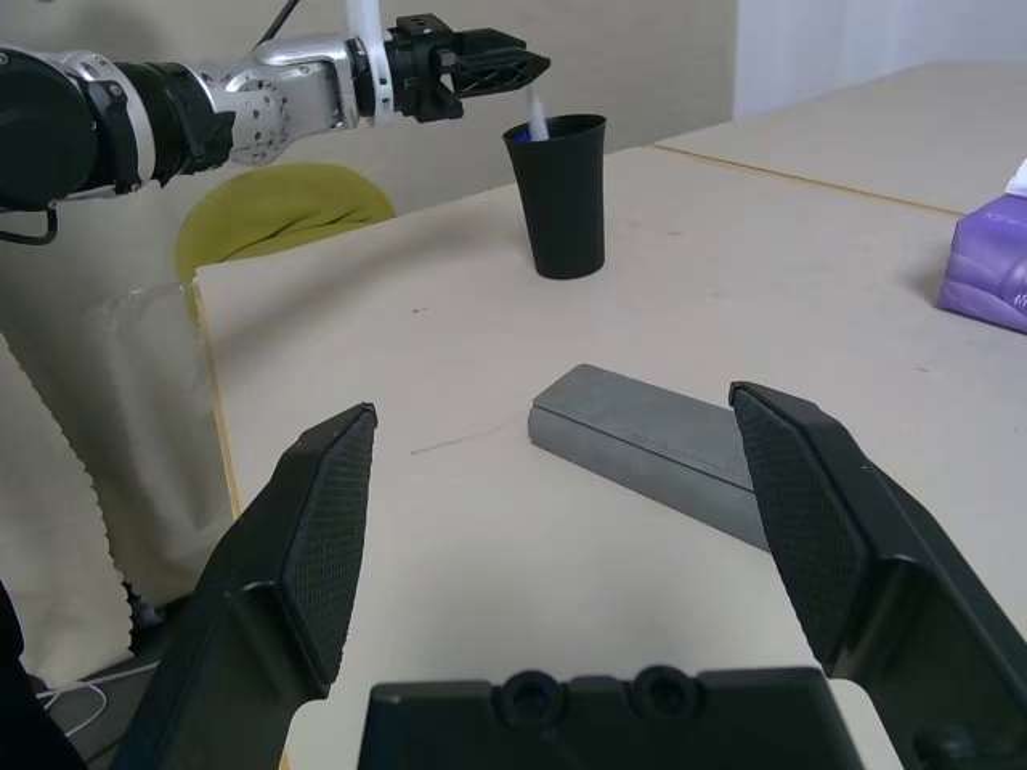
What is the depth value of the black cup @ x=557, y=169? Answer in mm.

Approx. 478 mm.

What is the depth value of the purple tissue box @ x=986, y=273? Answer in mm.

Approx. 374 mm.

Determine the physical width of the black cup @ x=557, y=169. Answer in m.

Approx. 0.066 m.

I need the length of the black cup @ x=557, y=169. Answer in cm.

Approx. 13.2 cm.

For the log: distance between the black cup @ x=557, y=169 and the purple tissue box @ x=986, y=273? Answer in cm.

Approx. 28.7 cm.

